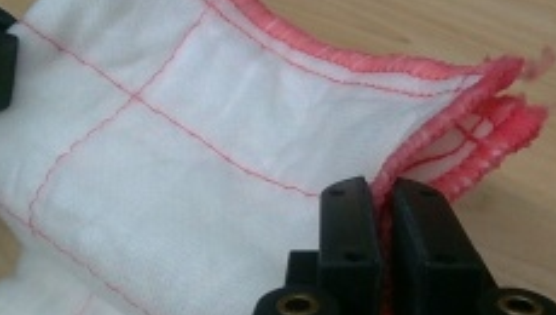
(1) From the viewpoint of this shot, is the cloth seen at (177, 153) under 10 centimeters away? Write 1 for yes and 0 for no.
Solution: 0
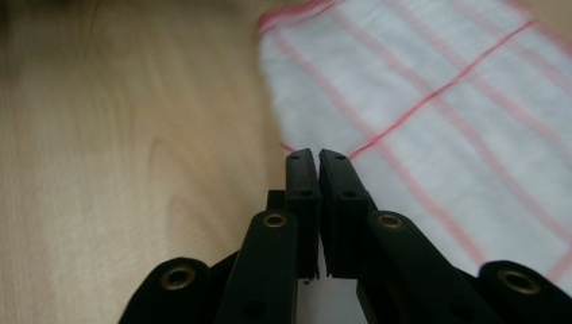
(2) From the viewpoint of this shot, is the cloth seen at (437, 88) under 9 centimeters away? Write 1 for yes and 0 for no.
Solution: 0
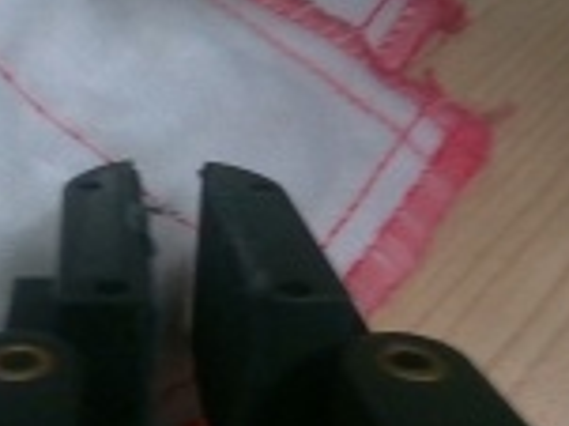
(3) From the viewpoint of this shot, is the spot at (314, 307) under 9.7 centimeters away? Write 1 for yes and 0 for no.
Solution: 1
